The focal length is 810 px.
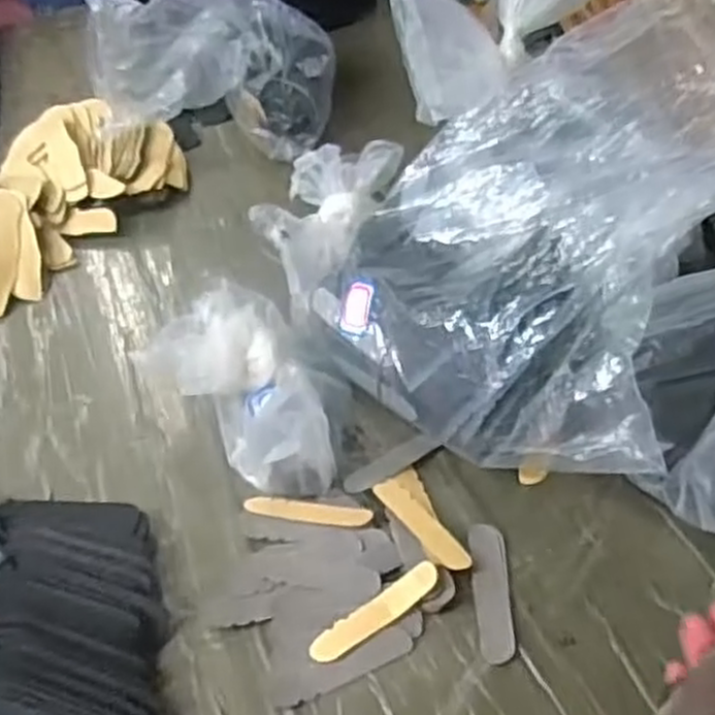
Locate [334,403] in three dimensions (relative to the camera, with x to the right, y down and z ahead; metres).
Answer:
(-0.016, 0.033, 0.582)

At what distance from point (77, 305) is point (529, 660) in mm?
461

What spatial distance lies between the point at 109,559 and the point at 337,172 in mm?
359

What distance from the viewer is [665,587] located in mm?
464

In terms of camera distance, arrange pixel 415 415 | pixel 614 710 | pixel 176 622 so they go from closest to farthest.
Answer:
pixel 614 710, pixel 176 622, pixel 415 415

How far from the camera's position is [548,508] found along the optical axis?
510 millimetres

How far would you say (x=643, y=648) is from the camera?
0.443m

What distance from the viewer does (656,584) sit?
0.466 metres

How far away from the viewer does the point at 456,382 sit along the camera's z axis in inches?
19.37

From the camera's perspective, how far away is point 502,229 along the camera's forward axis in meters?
0.547

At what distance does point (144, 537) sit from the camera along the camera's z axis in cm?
51.9

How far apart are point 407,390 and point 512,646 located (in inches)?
6.49

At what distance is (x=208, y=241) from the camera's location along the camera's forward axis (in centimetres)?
72.6

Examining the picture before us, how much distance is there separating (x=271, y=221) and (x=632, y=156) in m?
0.260

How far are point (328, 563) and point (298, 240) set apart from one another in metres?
0.251

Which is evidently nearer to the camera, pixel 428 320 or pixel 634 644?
pixel 634 644

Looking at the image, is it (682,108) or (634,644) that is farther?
(682,108)

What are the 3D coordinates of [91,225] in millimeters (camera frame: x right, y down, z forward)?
(-244, -121, 740)

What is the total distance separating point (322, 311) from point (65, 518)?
0.711 feet

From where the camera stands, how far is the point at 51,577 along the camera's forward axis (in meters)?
0.481

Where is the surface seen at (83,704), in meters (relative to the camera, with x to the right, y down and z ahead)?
(-0.145, 0.183, 0.431)

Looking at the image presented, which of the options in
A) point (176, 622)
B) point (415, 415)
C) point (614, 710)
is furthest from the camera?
point (415, 415)
